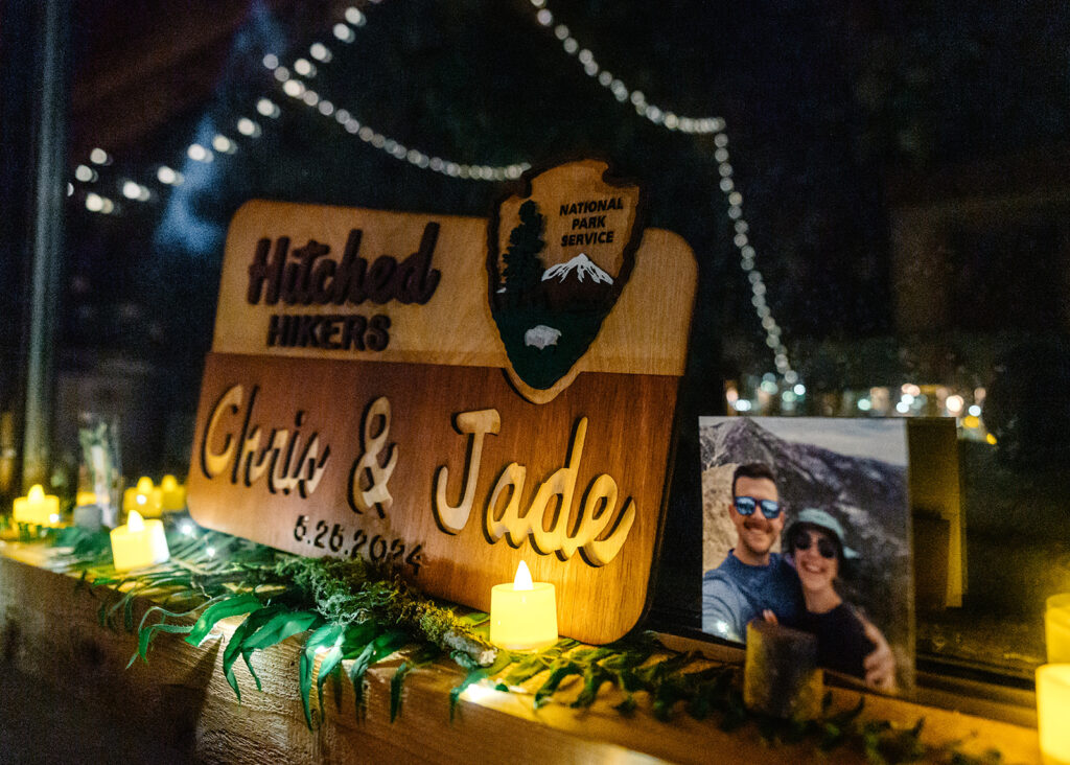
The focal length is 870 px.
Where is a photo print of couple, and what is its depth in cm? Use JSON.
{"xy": [812, 537], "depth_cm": 40.2}
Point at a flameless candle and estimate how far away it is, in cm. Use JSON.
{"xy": [524, 613], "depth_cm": 44.3}
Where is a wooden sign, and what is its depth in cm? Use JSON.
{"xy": [445, 393], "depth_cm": 54.9}
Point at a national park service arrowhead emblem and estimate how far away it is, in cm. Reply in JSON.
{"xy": [560, 269], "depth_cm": 50.9}
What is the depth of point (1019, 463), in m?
0.479
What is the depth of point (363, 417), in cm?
58.5
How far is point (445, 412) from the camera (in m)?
0.547
